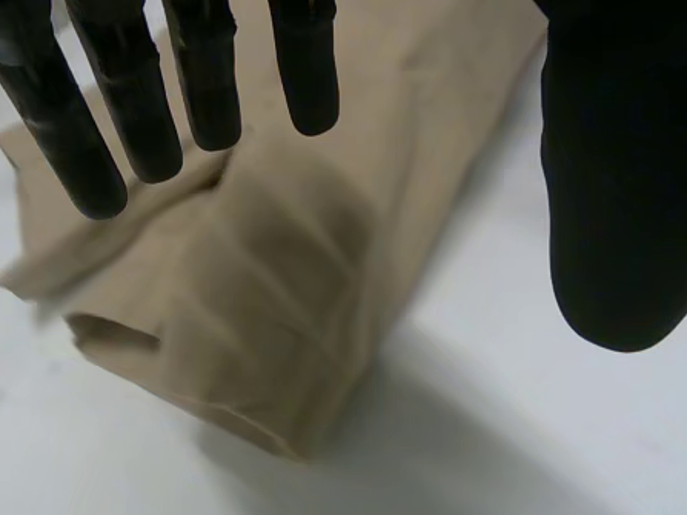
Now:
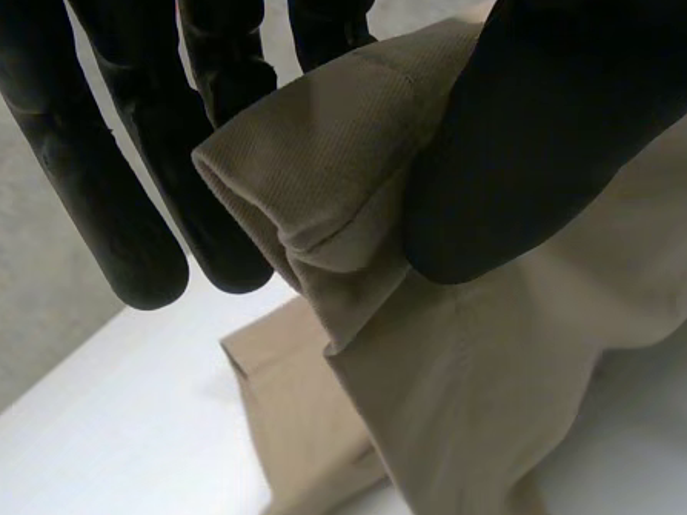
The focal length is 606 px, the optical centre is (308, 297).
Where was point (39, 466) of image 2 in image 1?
out of view
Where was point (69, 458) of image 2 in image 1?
out of view
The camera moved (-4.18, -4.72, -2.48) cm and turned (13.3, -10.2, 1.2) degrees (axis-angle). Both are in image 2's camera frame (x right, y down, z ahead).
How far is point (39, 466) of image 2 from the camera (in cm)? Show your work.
In image 1: out of view, so can't triangulate
Depth ≈ 63.0 cm
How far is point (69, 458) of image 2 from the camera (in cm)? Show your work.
In image 1: out of view, so can't triangulate
Depth ≈ 60.2 cm
